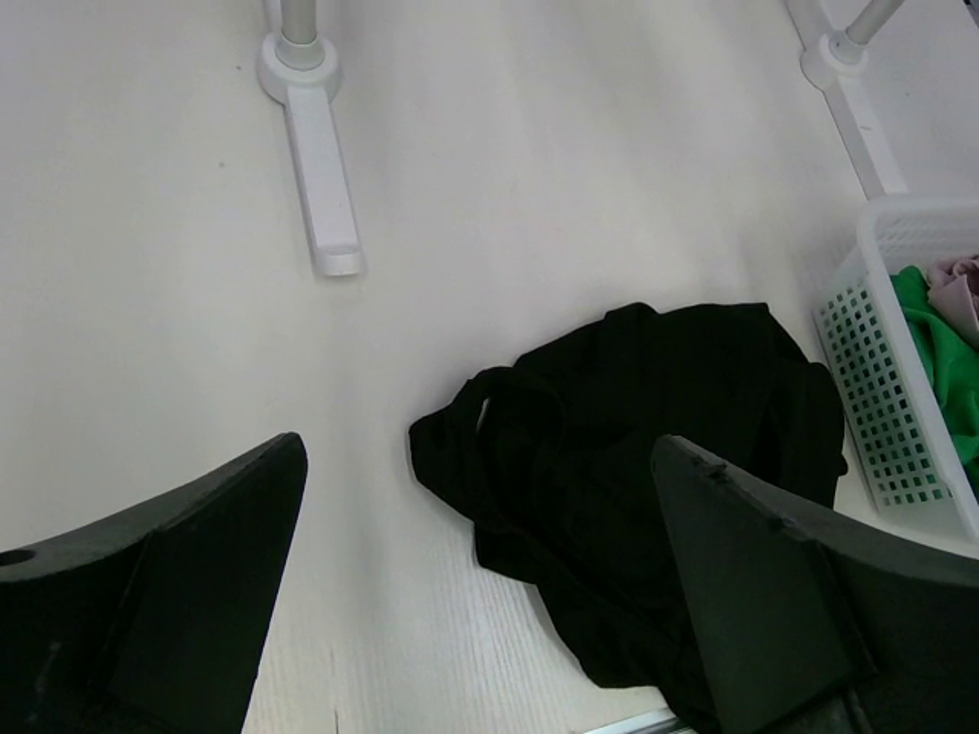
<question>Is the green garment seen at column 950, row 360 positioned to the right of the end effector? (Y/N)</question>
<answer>Y</answer>
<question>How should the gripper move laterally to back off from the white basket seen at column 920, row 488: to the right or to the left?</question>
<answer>left</answer>
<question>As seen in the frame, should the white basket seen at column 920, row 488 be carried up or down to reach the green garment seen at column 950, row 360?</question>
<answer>up</answer>
